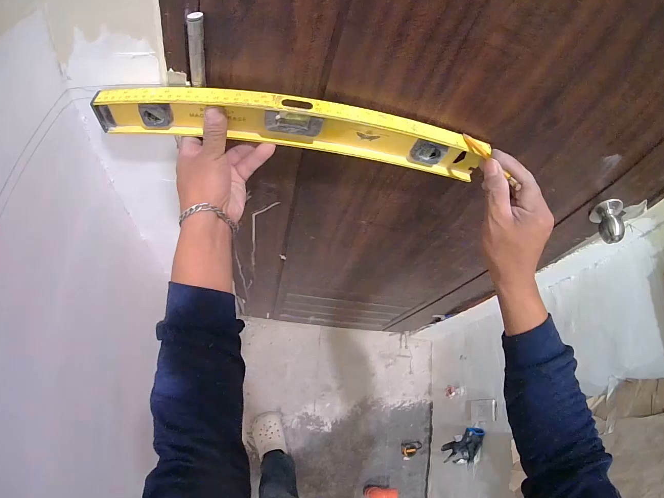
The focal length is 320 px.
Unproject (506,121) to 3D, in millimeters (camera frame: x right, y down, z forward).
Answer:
(193, -143, 293)

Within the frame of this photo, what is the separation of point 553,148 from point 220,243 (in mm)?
405

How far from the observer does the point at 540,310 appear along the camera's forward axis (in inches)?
10.46

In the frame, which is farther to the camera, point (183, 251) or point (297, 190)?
point (297, 190)

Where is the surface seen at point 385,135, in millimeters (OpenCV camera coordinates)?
(56, -119, 314)

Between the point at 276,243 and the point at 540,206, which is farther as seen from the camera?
the point at 276,243

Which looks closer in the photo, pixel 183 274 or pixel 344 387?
pixel 183 274

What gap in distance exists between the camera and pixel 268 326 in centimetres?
119.9

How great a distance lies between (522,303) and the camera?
0.267 meters

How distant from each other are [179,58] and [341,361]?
3.977 feet

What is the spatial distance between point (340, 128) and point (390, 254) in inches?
13.99

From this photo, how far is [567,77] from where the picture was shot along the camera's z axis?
0.221 metres

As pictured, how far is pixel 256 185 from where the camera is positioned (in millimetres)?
431

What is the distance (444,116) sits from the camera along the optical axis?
0.302 metres

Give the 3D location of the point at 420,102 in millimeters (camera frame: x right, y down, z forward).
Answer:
(90, -150, 289)

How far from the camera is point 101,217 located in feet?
1.338

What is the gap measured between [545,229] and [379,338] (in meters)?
1.130

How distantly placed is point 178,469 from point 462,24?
46.7cm

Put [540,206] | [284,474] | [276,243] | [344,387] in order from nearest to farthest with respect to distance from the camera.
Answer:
[540,206] < [276,243] < [284,474] < [344,387]

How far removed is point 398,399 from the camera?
47.70 inches

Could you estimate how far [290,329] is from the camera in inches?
48.87

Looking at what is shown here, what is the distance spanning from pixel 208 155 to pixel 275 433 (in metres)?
1.086

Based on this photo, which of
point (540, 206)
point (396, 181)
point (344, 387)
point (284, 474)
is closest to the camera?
point (540, 206)
